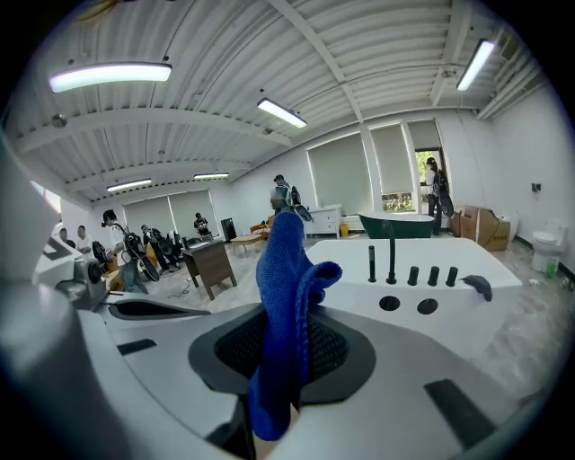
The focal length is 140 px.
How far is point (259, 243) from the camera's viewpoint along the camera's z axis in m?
4.481

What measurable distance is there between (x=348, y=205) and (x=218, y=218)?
15.692 ft

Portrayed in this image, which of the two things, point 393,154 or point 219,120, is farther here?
point 393,154

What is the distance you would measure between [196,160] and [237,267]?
3.195 meters

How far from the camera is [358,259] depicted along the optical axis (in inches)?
34.73

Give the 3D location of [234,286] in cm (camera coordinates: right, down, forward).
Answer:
(-79.2, 75.9, 202.9)

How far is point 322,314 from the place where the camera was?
0.267ft

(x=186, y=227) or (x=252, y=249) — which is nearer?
(x=252, y=249)

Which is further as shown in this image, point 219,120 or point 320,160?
point 320,160

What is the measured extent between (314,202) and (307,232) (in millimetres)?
903

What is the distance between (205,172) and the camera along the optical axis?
3.970 metres

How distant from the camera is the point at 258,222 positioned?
17.159 ft

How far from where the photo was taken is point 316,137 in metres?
3.110

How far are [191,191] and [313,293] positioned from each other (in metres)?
5.965

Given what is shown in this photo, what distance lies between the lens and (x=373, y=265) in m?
0.598

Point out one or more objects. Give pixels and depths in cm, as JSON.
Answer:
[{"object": "blue cloth", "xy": [285, 297], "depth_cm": 8.5}]

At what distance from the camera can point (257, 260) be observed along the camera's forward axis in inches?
118.72

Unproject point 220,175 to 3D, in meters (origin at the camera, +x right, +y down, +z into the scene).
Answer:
(-2.094, -2.063, 4.030)
